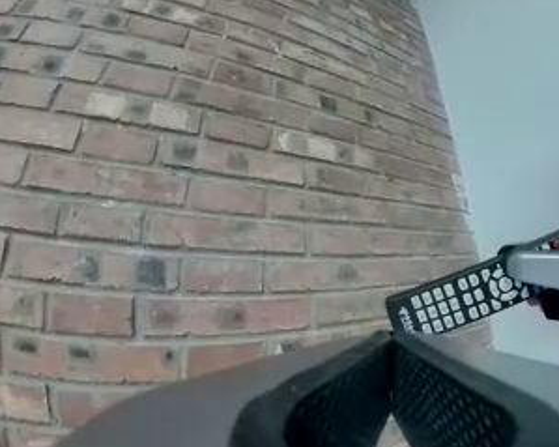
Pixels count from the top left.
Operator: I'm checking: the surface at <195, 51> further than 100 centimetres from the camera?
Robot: No.
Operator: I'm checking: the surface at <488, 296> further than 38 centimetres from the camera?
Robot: No.
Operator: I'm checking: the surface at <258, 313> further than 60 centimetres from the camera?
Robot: No.
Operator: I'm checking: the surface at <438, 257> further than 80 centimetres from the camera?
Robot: No.
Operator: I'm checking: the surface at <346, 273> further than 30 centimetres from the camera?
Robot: Yes.
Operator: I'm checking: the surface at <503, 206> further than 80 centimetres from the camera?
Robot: No.
